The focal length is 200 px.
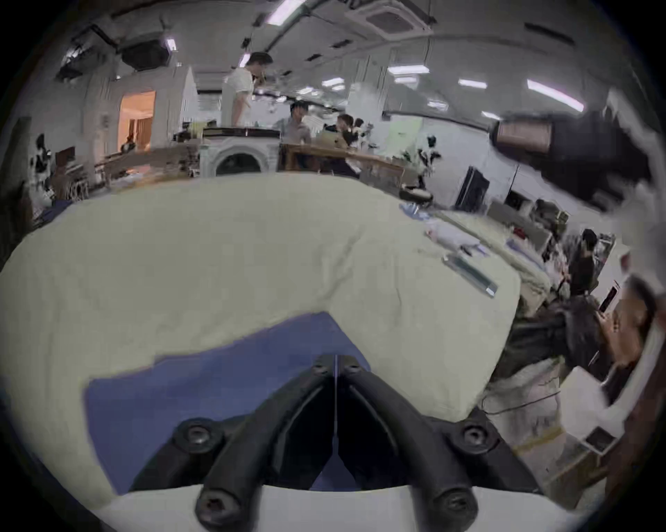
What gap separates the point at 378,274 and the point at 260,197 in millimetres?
444

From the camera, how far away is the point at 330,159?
2229 mm

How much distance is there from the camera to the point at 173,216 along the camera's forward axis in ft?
1.20

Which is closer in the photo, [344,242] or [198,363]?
[198,363]

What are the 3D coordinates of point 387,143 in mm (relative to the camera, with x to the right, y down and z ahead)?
(1487, -3385, 4649)

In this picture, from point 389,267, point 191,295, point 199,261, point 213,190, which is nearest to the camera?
point 191,295

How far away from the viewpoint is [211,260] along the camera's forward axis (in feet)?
0.90

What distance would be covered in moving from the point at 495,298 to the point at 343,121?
245.0 centimetres

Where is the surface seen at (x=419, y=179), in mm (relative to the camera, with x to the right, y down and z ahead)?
(1861, -1880, 3749)

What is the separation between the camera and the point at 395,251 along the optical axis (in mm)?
428

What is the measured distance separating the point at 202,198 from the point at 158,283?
1.328ft

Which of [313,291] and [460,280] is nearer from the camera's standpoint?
[313,291]

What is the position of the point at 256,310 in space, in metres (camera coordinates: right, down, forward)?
(-0.091, 0.052, 0.220)

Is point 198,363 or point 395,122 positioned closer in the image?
point 198,363

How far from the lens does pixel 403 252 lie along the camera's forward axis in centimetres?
43.4

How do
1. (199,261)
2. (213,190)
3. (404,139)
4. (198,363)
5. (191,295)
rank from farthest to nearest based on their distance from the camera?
(404,139) → (213,190) → (199,261) → (191,295) → (198,363)

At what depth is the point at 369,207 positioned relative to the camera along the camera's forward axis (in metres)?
0.69

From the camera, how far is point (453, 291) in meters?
0.34

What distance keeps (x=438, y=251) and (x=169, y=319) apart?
1.913ft

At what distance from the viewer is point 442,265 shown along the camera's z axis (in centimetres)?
42.1

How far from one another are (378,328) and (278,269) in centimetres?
16.8

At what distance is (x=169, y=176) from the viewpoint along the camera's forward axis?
1252 mm

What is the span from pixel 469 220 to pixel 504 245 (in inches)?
18.99
